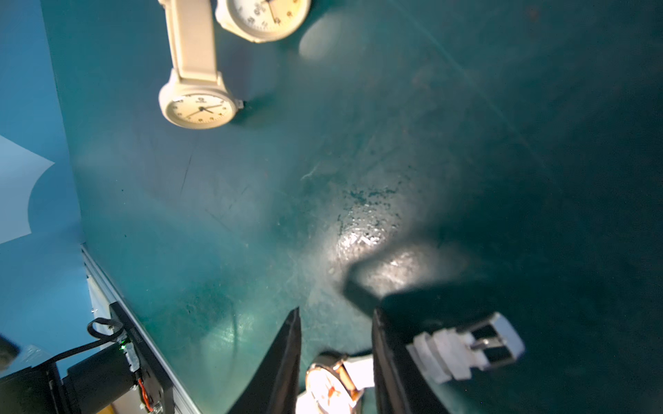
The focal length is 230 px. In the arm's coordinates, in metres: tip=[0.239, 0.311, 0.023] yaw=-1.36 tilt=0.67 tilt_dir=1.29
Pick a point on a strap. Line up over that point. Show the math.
Strap: at (190, 25)
Spot straight below the gripper: (351, 307)
Error right in the image ≈ -0.059 m
Error up in the image ≈ 0.113 m
Image right, in the arm's axes = (cos(yaw), sin(yaw)) = (cos(-1.36), sin(-1.36)) = (0.209, -0.978)
Image up, in the arm's axes = (-sin(yaw), cos(yaw)) = (0.978, 0.209)
Move = error right * image right + error up * image up = -0.059 * (0.209, -0.978) + 0.113 * (0.978, 0.209) = (0.098, 0.081) m
New position = tip + move = (0.239, 0.311) + (0.098, 0.081) = (0.337, 0.392) m
Length of the move = sqrt(0.098^2 + 0.081^2) = 0.127 m
Lined up to begin with (within 0.02 m)? 0.127 >= 0.02, so no
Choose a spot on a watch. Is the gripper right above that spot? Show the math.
Watch: at (197, 102)
Spot straight below the gripper: (351, 307)
Error right in the image ≈ -0.066 m
Error up in the image ≈ 0.086 m
Image right, in the arm's axes = (cos(yaw), sin(yaw)) = (cos(-1.36), sin(-1.36)) = (0.209, -0.978)
Image up, in the arm's axes = (-sin(yaw), cos(yaw)) = (0.978, 0.209)
Move = error right * image right + error up * image up = -0.066 * (0.209, -0.978) + 0.086 * (0.978, 0.209) = (0.070, 0.083) m
New position = tip + move = (0.239, 0.311) + (0.070, 0.083) = (0.309, 0.394) m
Length of the move = sqrt(0.070^2 + 0.083^2) = 0.109 m
Lined up (within 0.02 m)? 0.109 >= 0.02, so no
